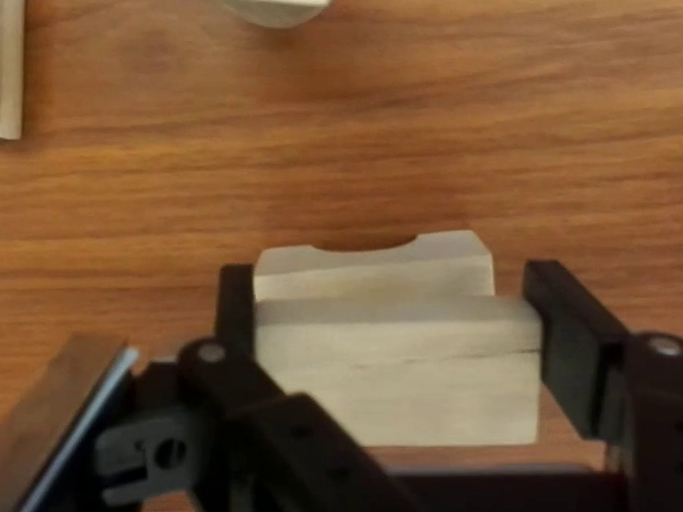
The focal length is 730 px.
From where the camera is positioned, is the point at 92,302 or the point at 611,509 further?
the point at 92,302

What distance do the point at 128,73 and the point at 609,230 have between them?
145 mm

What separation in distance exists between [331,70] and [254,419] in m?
0.132

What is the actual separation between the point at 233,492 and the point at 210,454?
0.016 meters

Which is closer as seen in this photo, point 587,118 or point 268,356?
point 268,356

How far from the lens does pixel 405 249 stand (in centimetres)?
20.3

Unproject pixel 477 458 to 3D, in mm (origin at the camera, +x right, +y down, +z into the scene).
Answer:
(42, 63, 236)

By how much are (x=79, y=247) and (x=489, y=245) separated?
12.4 cm

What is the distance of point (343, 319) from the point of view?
0.524 feet

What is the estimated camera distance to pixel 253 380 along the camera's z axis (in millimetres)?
114

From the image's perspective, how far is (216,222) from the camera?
218 millimetres

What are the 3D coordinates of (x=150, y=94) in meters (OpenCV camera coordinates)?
(-0.056, -0.047, 0.208)

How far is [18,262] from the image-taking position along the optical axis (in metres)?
0.222

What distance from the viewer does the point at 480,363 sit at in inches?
6.32

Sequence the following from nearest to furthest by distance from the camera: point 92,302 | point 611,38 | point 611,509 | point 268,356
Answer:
point 611,509 → point 268,356 → point 611,38 → point 92,302

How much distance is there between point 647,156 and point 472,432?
9.9cm

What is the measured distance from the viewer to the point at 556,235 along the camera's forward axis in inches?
8.55

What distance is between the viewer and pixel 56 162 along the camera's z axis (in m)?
0.213

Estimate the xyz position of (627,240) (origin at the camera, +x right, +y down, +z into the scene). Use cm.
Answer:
(8.1, -0.5, 21.7)

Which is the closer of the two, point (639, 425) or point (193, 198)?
point (639, 425)

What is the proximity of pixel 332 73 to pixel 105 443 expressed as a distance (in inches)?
5.17

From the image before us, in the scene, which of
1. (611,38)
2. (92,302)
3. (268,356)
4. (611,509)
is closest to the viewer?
(611,509)

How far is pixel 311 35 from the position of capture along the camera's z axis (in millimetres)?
203
